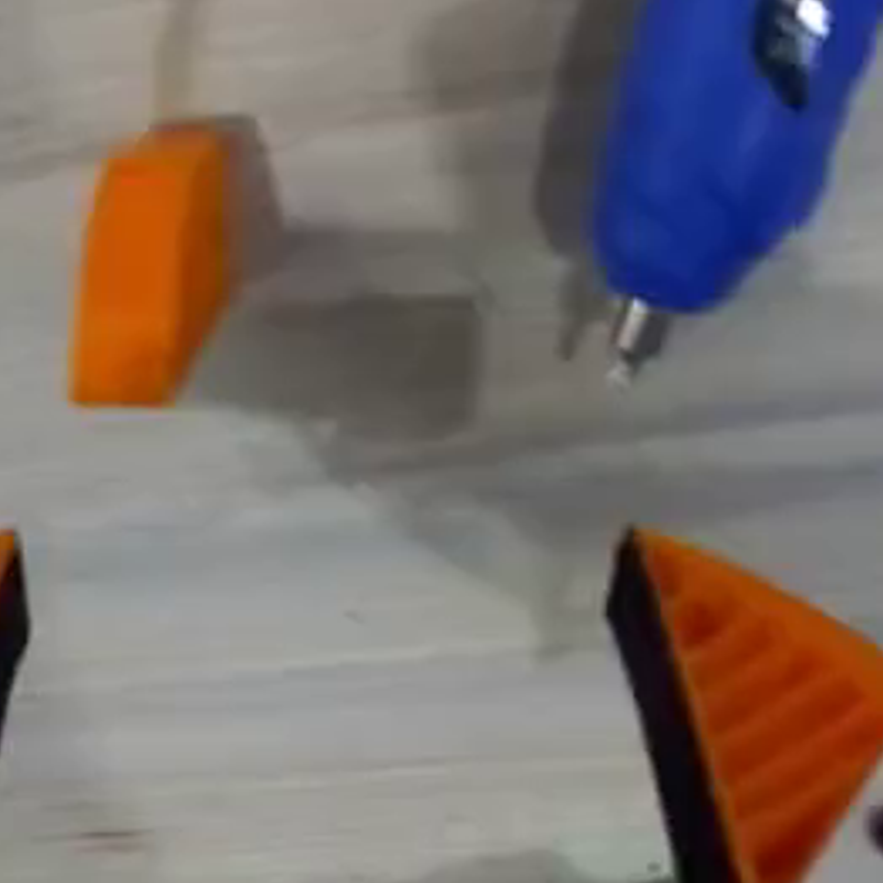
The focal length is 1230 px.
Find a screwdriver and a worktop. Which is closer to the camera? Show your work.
Screwdriver: at (729, 99), depth ≈ 24.0 cm
Worktop: at (318, 460), depth ≈ 32.7 cm
Comparison: 24.0 < 32.7
Closer to the camera: screwdriver
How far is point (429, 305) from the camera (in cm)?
30.7
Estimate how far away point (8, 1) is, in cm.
28.8
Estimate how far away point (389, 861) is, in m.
0.380
